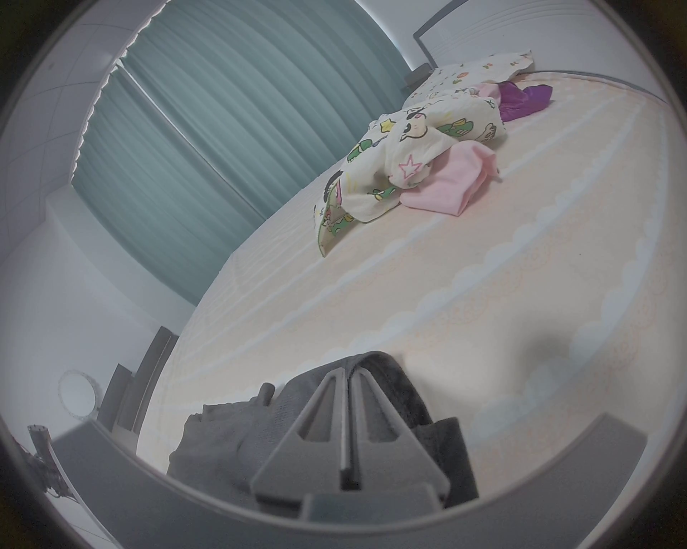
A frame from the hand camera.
<question>farther from camera: the point at 498,183 or the point at 436,394?</question>
<answer>The point at 498,183</answer>
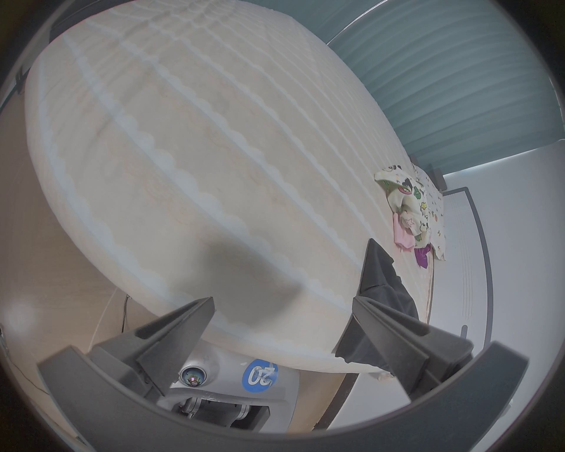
<question>farther from camera: the point at 368,156 or the point at 258,98?</question>
<answer>The point at 368,156</answer>
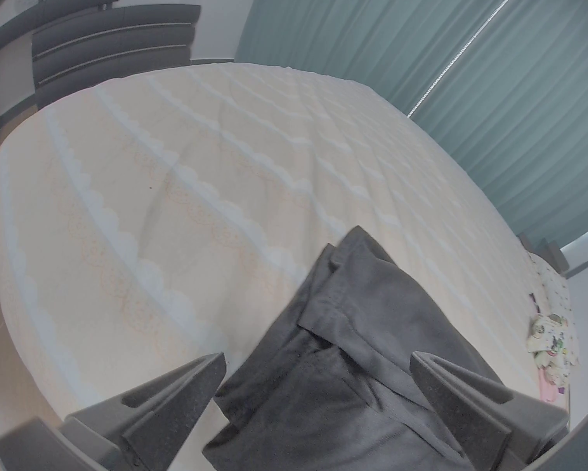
<question>farther from camera: the point at 403,308 or the point at 207,324?</question>
<answer>The point at 403,308</answer>
